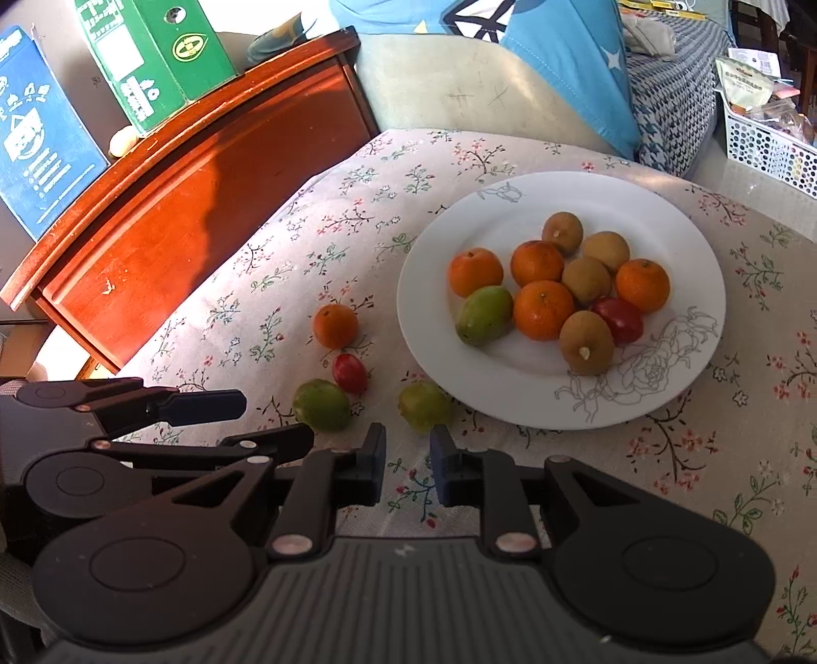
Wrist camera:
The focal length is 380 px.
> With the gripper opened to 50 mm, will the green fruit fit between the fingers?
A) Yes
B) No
A
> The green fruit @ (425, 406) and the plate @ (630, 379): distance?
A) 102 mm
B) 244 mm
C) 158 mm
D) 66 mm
A
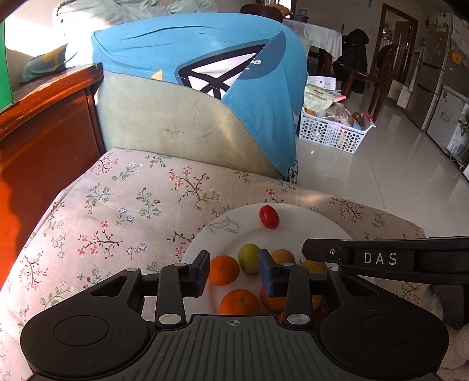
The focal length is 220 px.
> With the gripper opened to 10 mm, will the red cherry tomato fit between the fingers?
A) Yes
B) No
B
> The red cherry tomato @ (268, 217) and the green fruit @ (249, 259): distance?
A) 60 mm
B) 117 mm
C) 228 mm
A
